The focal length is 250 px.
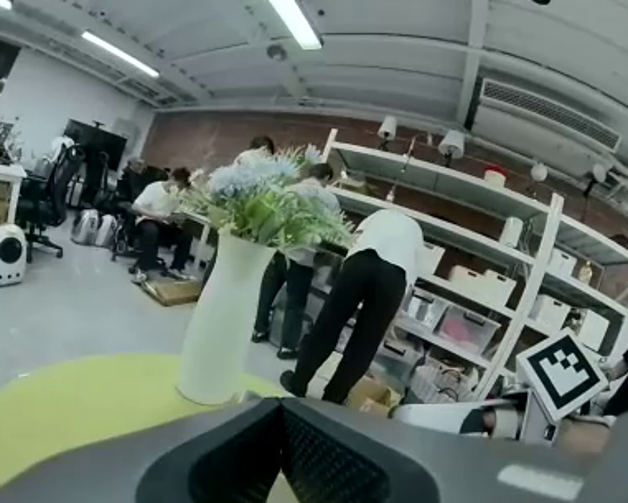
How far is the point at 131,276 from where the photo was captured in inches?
79.60

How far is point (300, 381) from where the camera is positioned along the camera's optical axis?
133.3 centimetres

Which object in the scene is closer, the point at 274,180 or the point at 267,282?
the point at 274,180

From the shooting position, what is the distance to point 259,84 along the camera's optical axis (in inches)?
130.16

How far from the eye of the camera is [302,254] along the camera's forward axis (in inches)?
72.50

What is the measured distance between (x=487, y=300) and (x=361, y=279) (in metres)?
1.240

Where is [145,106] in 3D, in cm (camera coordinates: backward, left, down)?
(-406.6, 326.1, -308.5)

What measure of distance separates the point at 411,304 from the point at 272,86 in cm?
337.3

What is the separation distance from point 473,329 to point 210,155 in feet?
13.196

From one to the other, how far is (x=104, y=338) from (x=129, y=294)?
0.712 meters

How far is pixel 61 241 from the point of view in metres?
2.002

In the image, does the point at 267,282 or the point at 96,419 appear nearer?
the point at 96,419

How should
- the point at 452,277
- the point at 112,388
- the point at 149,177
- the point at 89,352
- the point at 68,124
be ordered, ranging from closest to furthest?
the point at 112,388
the point at 89,352
the point at 452,277
the point at 149,177
the point at 68,124

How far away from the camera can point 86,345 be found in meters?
0.962

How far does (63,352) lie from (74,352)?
0.204 ft

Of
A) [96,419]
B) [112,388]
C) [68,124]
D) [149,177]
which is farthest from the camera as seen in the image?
[68,124]

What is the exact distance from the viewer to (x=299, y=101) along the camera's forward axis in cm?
313.3

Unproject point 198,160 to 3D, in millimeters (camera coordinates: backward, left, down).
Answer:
(-3719, 1831, -1531)

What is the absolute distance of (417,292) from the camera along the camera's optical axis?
1823mm

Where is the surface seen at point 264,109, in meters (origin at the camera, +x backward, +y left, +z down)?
(-3.305, 0.647, -2.036)

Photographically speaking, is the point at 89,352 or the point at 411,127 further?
the point at 411,127

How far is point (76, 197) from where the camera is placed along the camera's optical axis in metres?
3.468

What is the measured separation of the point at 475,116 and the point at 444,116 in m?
0.701
